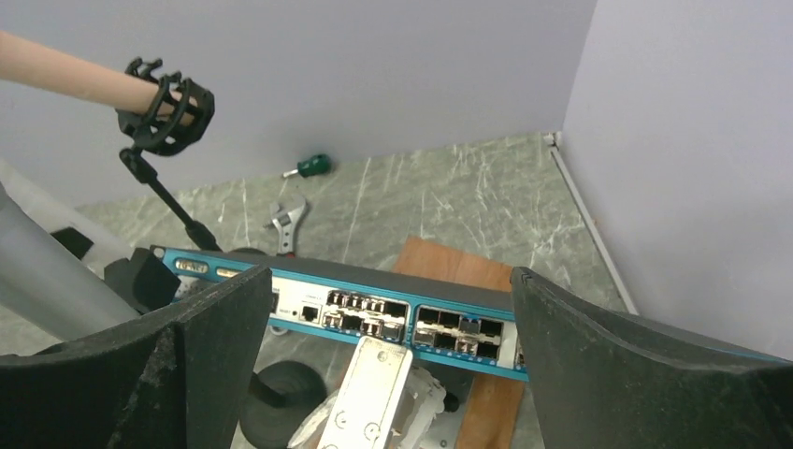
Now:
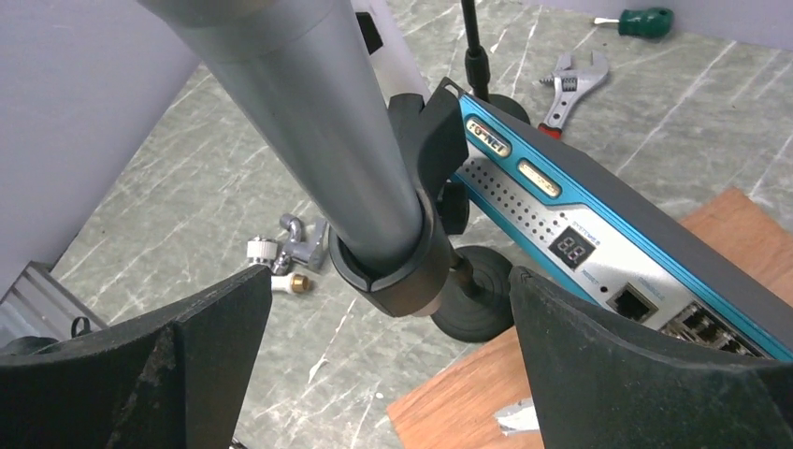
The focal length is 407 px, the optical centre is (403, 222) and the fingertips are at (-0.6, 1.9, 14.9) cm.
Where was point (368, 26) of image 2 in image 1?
[73, 236]
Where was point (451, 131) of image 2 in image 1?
[154, 270]
